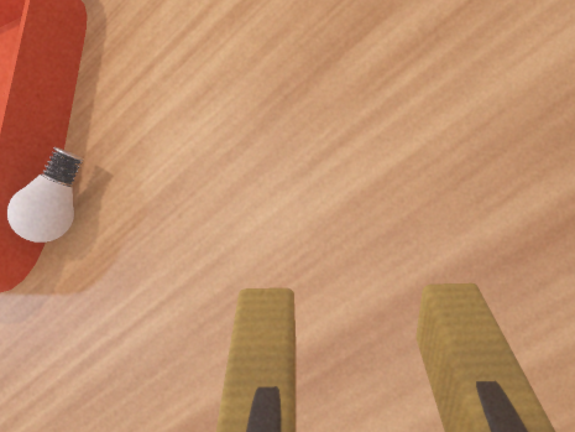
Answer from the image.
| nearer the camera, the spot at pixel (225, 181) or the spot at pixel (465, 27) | the spot at pixel (465, 27) |
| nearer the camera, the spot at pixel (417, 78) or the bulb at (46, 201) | the spot at pixel (417, 78) |
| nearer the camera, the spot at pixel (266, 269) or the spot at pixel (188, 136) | the spot at pixel (266, 269) |
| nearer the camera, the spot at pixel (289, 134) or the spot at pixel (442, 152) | the spot at pixel (442, 152) |
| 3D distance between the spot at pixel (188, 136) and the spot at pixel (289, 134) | 51 mm |
